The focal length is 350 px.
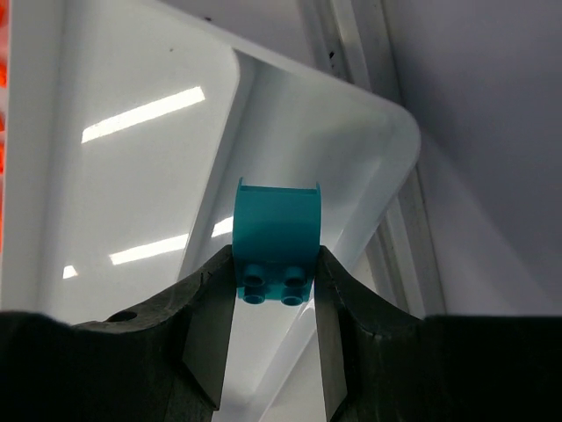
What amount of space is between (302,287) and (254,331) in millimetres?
117

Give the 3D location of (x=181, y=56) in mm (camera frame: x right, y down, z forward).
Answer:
(-53, -76, 171)

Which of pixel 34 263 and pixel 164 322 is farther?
pixel 34 263

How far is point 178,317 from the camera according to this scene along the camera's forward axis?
73 millimetres

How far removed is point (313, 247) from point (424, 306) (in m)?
0.144

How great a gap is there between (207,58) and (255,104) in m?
0.031

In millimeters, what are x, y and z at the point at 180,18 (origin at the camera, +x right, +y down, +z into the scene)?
(-48, -85, 153)

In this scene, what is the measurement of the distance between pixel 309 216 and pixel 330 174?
0.213ft

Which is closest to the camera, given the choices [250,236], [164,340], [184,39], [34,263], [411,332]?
[411,332]

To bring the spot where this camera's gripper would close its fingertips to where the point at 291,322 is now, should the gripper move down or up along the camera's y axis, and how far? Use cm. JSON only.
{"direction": "down", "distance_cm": 5.8}

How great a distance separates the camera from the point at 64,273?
236 millimetres

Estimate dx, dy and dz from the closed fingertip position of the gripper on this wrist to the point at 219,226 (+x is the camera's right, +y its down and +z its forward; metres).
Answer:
(-0.036, -0.008, 0.061)

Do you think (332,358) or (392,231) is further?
(392,231)

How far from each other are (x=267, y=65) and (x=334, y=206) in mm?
84

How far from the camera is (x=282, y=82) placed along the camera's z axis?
17.2cm

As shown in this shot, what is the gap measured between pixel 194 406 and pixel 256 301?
0.220 ft

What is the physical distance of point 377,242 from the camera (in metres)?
0.215

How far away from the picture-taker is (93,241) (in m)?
0.223

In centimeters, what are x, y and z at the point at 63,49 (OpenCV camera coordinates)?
(-11.5, -8.2, 17.5)

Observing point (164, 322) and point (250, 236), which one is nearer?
point (164, 322)

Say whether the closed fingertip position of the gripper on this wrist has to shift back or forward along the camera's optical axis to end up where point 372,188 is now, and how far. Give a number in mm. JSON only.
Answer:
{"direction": "forward", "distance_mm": 33}

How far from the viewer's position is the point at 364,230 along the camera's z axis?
0.167 meters

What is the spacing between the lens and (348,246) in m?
0.186

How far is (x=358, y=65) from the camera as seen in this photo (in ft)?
0.613

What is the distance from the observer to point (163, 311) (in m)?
0.078

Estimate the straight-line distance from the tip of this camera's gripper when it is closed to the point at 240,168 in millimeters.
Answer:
63

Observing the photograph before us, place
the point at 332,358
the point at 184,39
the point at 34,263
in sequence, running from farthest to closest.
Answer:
1. the point at 34,263
2. the point at 184,39
3. the point at 332,358
